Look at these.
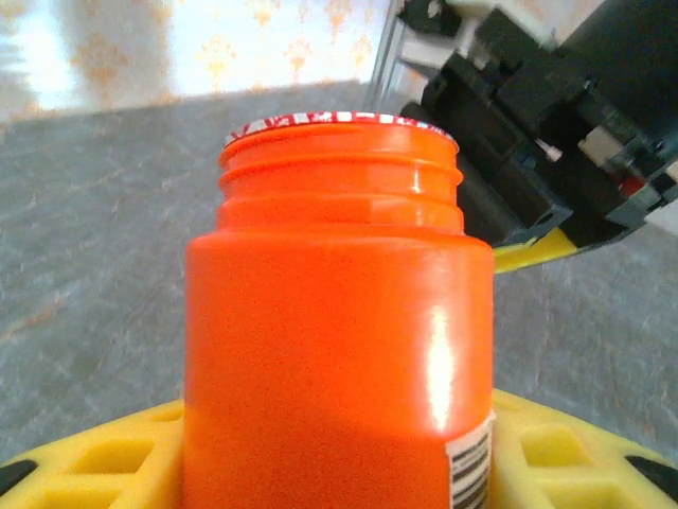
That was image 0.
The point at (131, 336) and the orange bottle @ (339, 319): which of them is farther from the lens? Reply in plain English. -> The point at (131, 336), I'd say.
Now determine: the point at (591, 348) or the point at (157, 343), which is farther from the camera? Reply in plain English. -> Farther: the point at (591, 348)
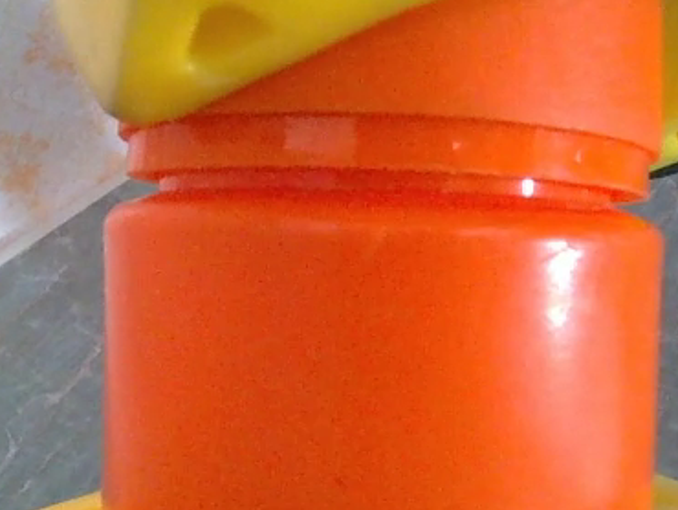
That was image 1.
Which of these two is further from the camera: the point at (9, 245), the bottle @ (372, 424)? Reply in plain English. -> Farther: the point at (9, 245)
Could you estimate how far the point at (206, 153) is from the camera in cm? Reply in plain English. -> The camera is 5.6 centimetres from the point at (206, 153).
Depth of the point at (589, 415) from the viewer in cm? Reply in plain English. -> It's 5.4 centimetres away.
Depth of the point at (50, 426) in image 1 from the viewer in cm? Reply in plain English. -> Depth: 39.3 centimetres.
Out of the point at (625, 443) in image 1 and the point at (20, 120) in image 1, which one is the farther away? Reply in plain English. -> The point at (20, 120) in image 1 is more distant.
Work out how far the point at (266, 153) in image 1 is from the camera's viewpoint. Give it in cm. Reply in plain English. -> Around 5.3 centimetres.
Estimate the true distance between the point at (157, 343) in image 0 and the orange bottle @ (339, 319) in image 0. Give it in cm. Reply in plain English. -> Looks like 21.7 centimetres.
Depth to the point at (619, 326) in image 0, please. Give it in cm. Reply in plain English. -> It's 34.1 centimetres away.
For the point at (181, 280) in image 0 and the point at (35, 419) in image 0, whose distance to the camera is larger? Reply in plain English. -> The point at (181, 280) in image 0, by depth.
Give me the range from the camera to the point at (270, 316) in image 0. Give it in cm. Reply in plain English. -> Approximately 5.4 centimetres.
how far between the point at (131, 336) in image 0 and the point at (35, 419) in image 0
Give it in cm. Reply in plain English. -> The distance is about 5.9 centimetres.
